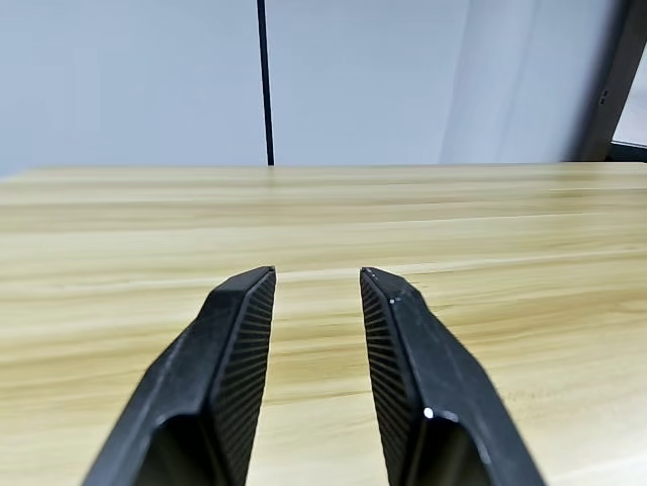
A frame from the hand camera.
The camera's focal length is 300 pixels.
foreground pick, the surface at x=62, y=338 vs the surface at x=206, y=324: The surface at x=206, y=324.
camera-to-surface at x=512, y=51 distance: 86.5 centimeters.
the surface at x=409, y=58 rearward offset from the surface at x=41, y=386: 65.2 centimeters.
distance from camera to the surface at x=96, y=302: 25.0 centimeters.
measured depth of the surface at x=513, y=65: 88.0 centimeters.
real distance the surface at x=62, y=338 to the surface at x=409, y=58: 95.3 centimeters.
